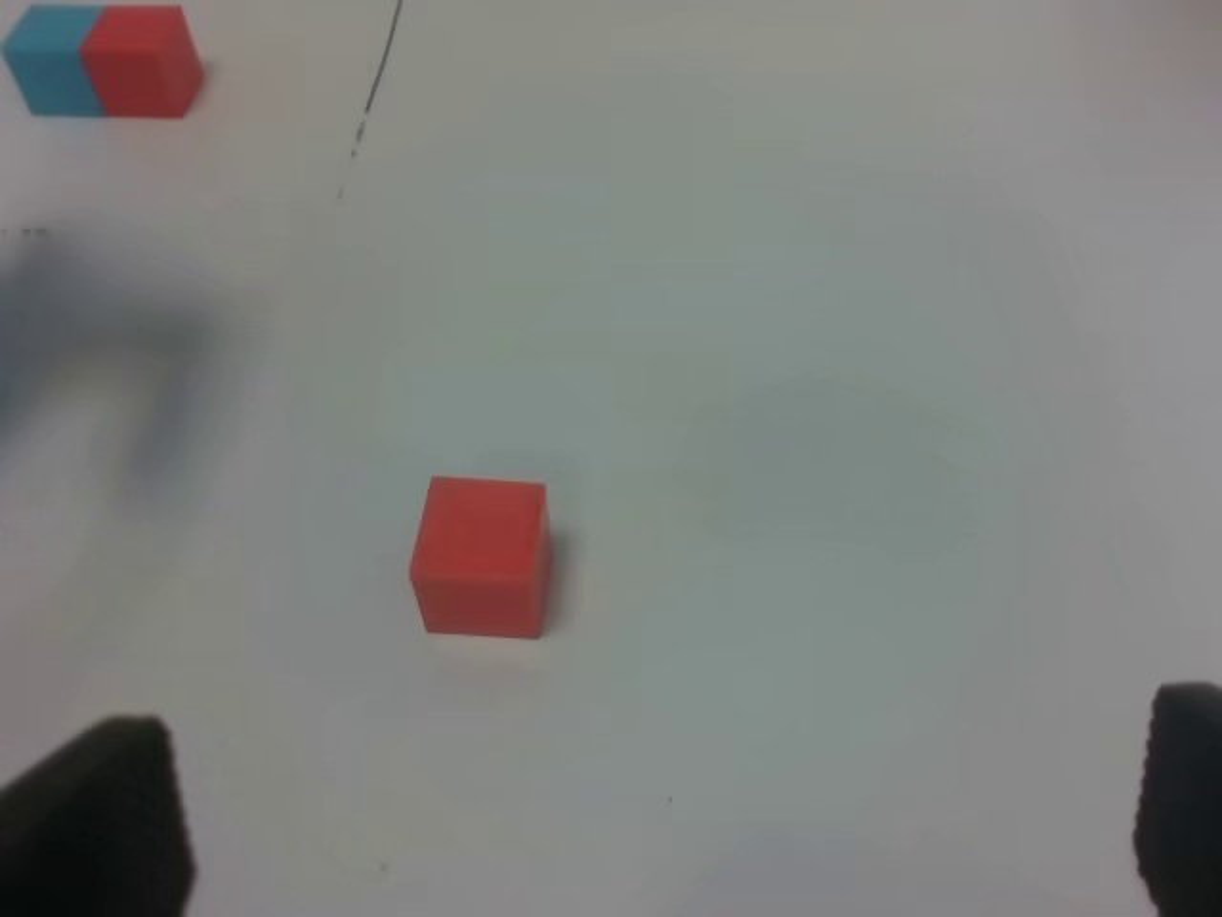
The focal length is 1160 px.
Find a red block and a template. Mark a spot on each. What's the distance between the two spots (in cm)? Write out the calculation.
Red block: at (482, 556), depth: about 33.5 cm
Template: at (107, 60), depth: about 50.9 cm
Gap across the image: about 27.1 cm
Depth gap = 50.9 - 33.5 = 17.4 cm
Total distance = sqrt(gap across the image^2 + depth gap^2) = sqrt(27.1^2 + 17.4^2) = 32.2 cm
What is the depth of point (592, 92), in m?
0.552
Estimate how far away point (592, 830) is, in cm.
32.4
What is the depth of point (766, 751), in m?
0.339
